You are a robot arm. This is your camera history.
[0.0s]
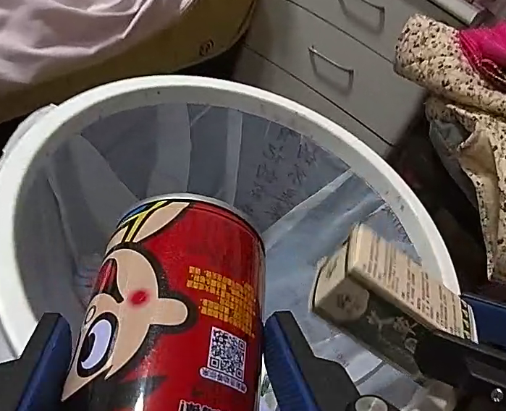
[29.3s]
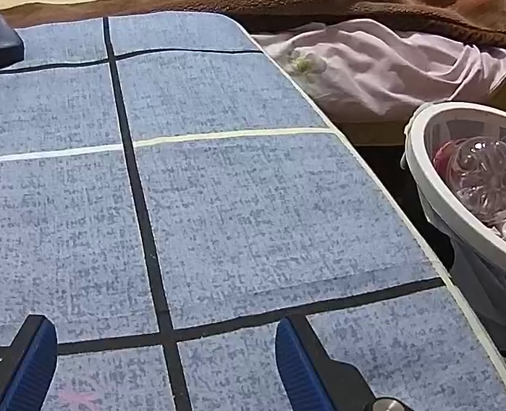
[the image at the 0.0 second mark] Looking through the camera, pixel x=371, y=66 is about 30.3 in away.
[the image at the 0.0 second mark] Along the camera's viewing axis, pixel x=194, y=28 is 29.4 in out.
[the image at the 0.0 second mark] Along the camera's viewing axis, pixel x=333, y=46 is 31.2 in out.
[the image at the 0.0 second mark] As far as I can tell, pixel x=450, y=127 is 21.4 in from the camera.
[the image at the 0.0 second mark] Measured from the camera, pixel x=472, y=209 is 22.1 in away.
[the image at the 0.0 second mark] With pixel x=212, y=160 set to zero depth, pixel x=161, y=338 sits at -8.4 in.
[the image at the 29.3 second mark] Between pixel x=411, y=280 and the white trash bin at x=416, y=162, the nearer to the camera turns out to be pixel x=411, y=280.
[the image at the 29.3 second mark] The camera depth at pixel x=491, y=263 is 10.4 in.
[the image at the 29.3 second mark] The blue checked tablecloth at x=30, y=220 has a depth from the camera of 9.3 in.
